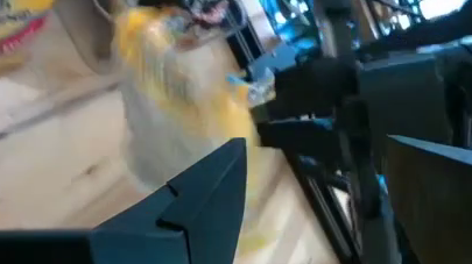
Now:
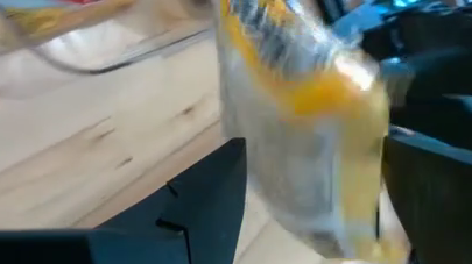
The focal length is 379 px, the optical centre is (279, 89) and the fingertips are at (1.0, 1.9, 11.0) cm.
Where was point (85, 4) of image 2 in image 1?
out of view
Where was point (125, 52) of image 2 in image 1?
[14, 115]
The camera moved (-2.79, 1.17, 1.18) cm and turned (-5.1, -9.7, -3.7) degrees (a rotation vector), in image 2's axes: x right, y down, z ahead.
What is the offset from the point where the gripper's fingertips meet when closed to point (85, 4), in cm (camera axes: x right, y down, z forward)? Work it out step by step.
Match in image 1: out of view, so can't triangulate
Estimated depth ≈ 24.6 cm
Right of the camera = (x - centre x) × depth / focal length = (85 - 279) × 24.6 / 379 = -12.6 cm
Down from the camera = (y - centre y) × depth / focal length = (4 - 89) × 24.6 / 379 = -5.5 cm
From the fingertips = (right, down, depth) - fingertips = (-12.6, -5.5, 24.6) - (1.0, 1.9, 11.0) = (-13.6, -7.4, 13.6) cm
Would the fingertips close on that exact spot? no
